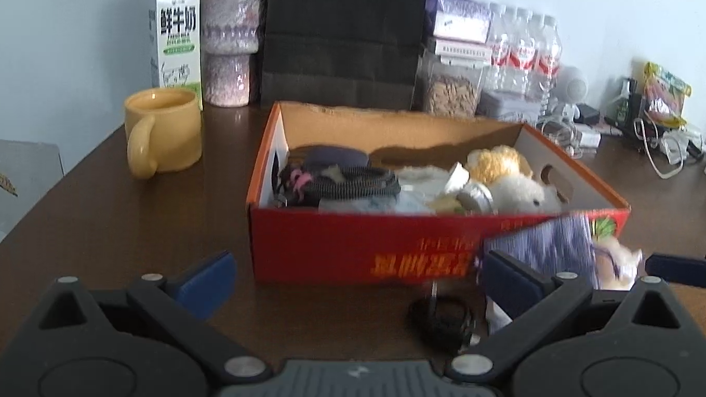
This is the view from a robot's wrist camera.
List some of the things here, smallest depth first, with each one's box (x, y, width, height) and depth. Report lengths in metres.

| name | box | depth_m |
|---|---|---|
| black coiled cable | [407, 295, 69, 62] | 0.240 |
| plush toy | [594, 236, 50, 54] | 0.242 |
| red cardboard box | [247, 102, 383, 182] | 0.262 |
| striped cloth | [483, 214, 115, 74] | 0.272 |
| black coiled cable | [302, 166, 99, 36] | 0.322 |
| plush toy | [488, 174, 74, 41] | 0.360 |
| yellow mug | [124, 88, 78, 91] | 0.388 |
| plush toy | [466, 145, 67, 41] | 0.393 |
| clear plastic container | [420, 50, 64, 67] | 0.647 |
| plastic water bottle | [501, 8, 36, 88] | 0.705 |
| plastic water bottle | [483, 3, 27, 88] | 0.705 |
| plastic water bottle | [528, 16, 35, 99] | 0.714 |

